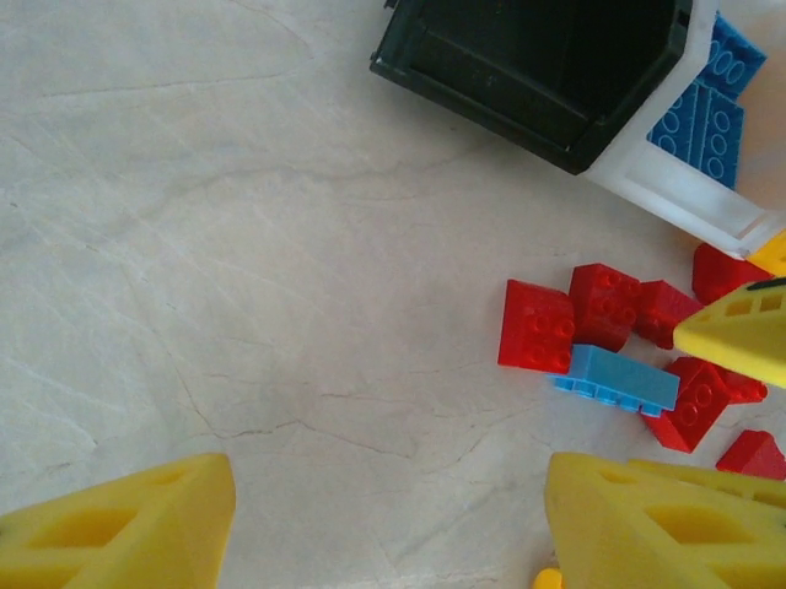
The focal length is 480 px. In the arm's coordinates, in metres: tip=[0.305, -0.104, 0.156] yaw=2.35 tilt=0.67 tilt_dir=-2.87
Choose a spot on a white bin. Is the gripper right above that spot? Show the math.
White bin: at (663, 203)
Spot straight below the gripper: (280, 407)
Error right in the image ≈ 0.192 m
Error up in the image ≈ 0.103 m
Image right, in the arm's axes = (cos(yaw), sin(yaw)) = (cos(2.35), sin(2.35)) = (-0.703, 0.711)
Image up, in the arm's axes = (-sin(yaw), cos(yaw)) = (-0.711, -0.703)
Move = error right × image right + error up × image up = 0.192 × (-0.703, 0.711) + 0.103 × (-0.711, -0.703) = (-0.208, 0.064) m
Goal = tip + move = (0.305, -0.104) + (-0.208, 0.064) = (0.097, -0.040) m
Distance to move = √((-0.208)² + 0.064²) = 0.218 m
Lined up (within 0.02 m)? 0.218 ≥ 0.02, so no
